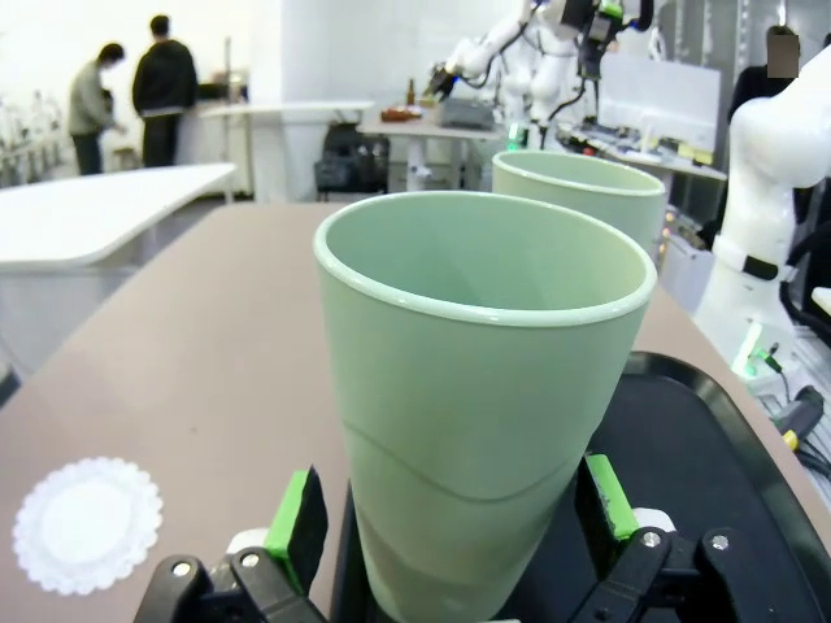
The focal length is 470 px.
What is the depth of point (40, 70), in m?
3.67
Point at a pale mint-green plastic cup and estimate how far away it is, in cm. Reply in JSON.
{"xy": [483, 314], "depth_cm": 8.2}
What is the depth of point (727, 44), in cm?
297.3
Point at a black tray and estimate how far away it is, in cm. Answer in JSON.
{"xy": [684, 453], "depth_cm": 26.3}
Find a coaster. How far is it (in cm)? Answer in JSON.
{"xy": [87, 525], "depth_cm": 19.6}
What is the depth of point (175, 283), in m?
0.45
